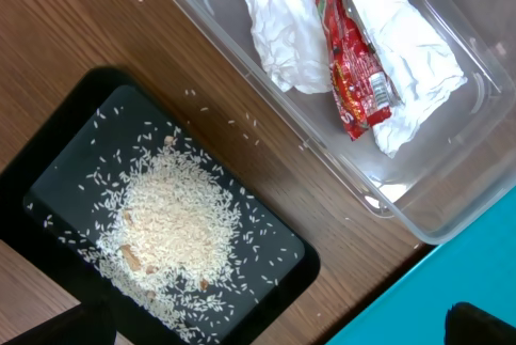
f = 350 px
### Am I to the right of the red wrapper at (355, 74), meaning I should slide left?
No.

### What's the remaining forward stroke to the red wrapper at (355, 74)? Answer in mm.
The approach depth from the fingertips to the red wrapper at (355, 74) is about 256 millimetres.

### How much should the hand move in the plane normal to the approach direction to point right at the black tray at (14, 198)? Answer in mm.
The alignment correction needed for the black tray at (14, 198) in the end effector's frame is 259 millimetres to the left and 78 millimetres down.

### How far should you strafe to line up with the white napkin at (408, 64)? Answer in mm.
To line the gripper up with the white napkin at (408, 64), it needs to move 116 millimetres to the right.

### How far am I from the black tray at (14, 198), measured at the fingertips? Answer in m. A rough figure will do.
The black tray at (14, 198) is located 0.35 metres from the end effector's fingertips.

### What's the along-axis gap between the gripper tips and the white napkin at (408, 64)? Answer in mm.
In the gripper's forward direction, the gap from the tips to the white napkin at (408, 64) measures 265 millimetres.

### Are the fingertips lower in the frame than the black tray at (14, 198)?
Yes.

